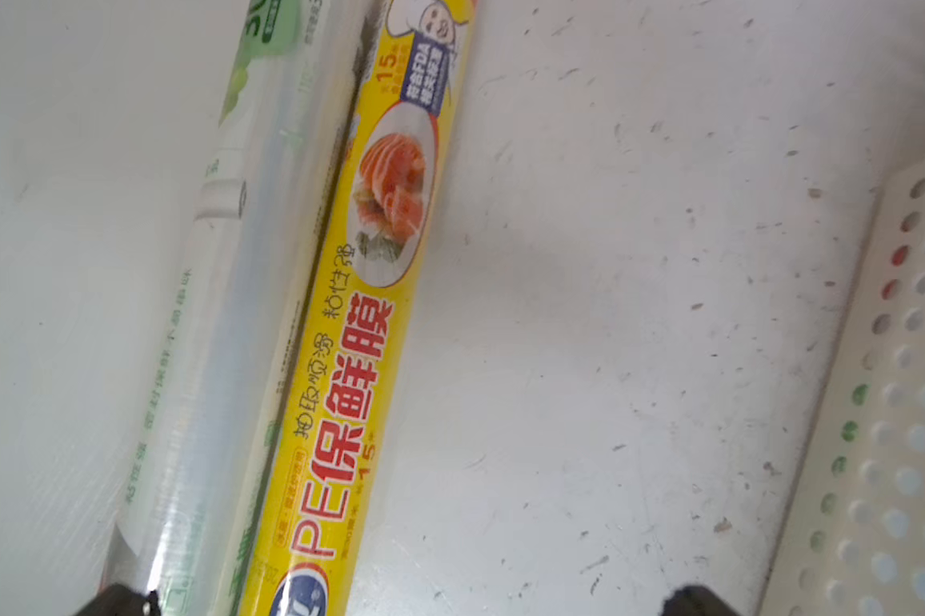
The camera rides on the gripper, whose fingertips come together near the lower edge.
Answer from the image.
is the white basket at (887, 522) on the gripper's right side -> yes
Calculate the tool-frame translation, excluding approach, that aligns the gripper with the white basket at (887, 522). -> 16.8 cm right / 5.9 cm down
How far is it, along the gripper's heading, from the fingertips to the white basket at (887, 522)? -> about 7.3 cm
